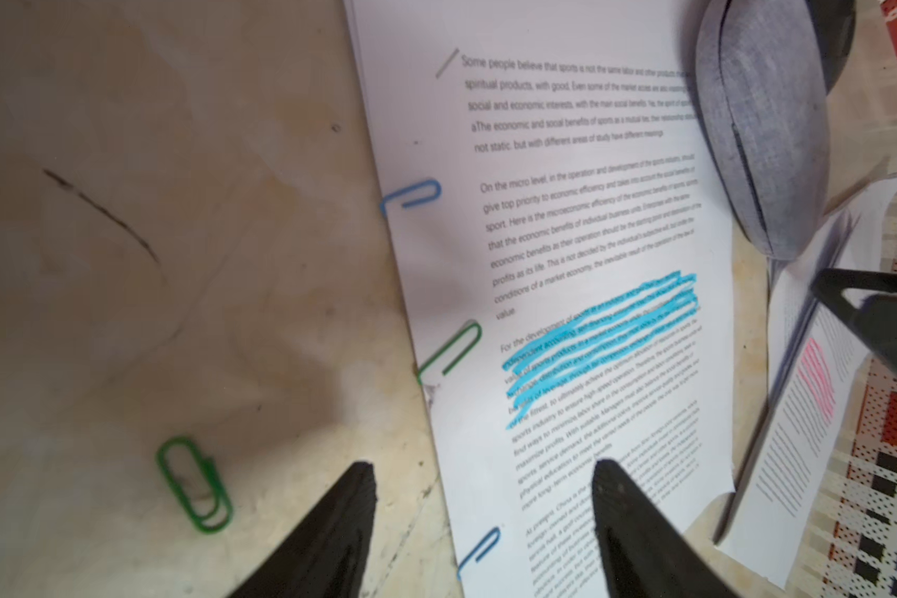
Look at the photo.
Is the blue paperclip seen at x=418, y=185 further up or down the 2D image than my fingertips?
Up.
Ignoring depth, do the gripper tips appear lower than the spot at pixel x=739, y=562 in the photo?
No.
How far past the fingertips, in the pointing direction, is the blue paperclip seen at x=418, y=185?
5.2 cm.
